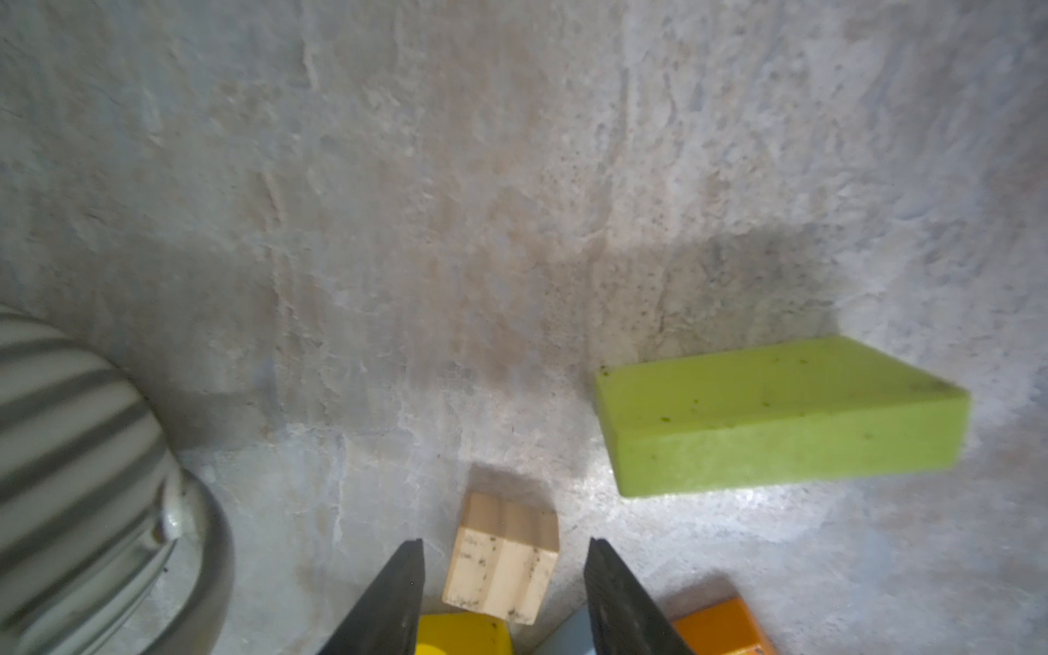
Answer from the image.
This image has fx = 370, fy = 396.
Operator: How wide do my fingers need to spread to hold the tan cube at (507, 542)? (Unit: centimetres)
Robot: 2.9 centimetres.
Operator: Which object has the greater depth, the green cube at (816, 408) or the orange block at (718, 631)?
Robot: The orange block.
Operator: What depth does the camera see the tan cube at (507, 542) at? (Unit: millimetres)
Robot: 103 millimetres.
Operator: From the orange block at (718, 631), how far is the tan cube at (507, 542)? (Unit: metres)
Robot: 0.075 metres.
